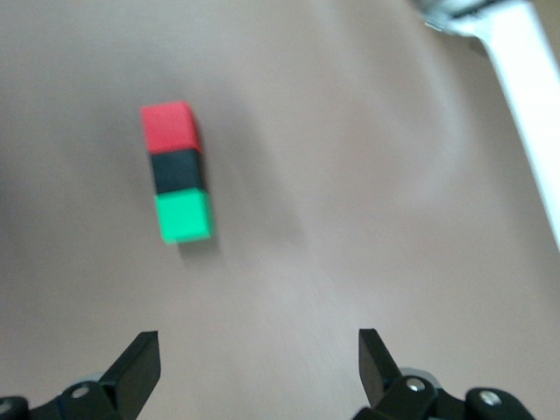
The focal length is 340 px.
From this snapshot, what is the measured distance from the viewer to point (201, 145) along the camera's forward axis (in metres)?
0.294

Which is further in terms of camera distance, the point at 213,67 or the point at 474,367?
the point at 474,367

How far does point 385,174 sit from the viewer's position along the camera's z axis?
308mm

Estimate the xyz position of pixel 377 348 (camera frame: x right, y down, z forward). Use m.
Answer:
(0.037, 0.052, 0.127)

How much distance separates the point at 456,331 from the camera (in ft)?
1.030

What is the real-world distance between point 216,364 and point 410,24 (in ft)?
1.162

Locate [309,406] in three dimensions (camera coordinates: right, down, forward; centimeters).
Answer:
(2.7, 17.7, 30.2)

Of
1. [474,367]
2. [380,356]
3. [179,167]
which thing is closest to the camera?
[380,356]

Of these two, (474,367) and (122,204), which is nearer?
(122,204)

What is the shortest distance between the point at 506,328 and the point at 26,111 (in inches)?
18.54

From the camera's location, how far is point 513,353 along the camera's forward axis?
12.56 inches

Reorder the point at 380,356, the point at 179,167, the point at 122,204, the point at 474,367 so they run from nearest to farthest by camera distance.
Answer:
the point at 380,356 < the point at 179,167 < the point at 122,204 < the point at 474,367

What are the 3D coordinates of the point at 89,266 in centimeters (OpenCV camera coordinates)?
(-16.2, 4.8, 28.7)

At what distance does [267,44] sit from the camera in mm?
300

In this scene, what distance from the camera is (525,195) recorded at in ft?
1.050

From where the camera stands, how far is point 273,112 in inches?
11.81

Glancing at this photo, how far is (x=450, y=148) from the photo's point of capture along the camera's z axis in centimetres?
31.4

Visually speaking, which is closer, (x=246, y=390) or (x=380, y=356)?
(x=380, y=356)

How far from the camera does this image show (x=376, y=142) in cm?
30.8

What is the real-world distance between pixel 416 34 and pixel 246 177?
0.206 metres

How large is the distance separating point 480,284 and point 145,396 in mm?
304

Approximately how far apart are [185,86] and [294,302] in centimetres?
21.1

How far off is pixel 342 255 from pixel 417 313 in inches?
3.54
